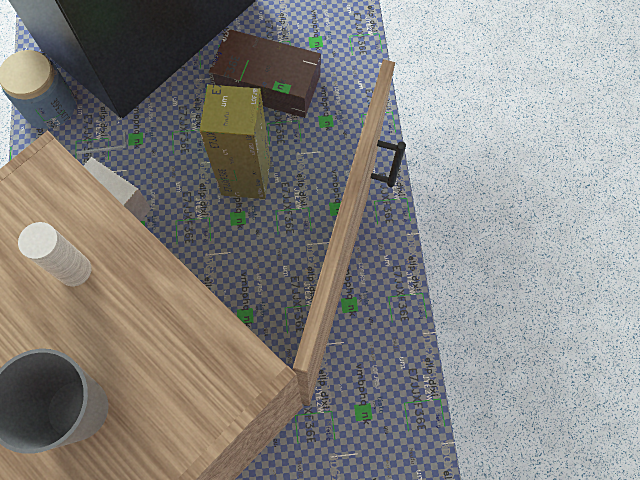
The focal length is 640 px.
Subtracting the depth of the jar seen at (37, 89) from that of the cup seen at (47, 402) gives -16.2 inches.
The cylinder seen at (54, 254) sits 21.0 inches from the camera.
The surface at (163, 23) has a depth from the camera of 39.2 inches.
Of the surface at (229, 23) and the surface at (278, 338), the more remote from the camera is the surface at (229, 23).
